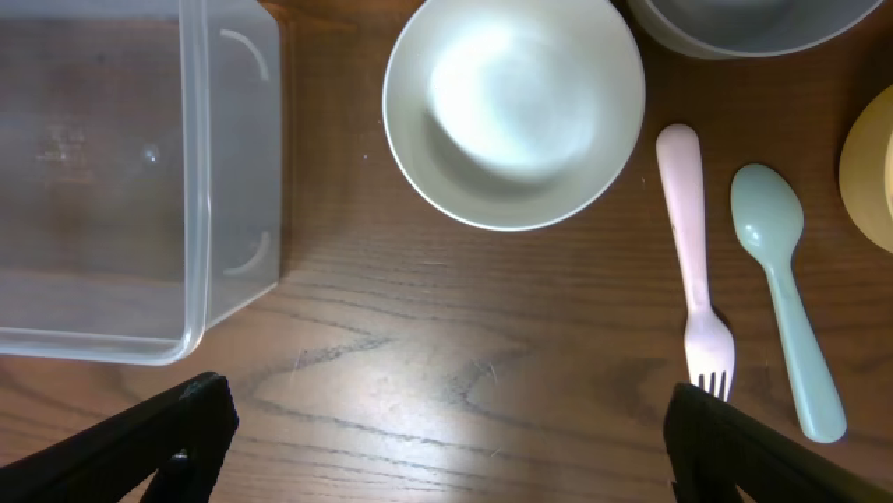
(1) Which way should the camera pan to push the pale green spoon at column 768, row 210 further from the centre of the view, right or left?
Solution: left
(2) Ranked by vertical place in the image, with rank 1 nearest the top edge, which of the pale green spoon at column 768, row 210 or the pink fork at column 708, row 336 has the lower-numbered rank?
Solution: the pale green spoon
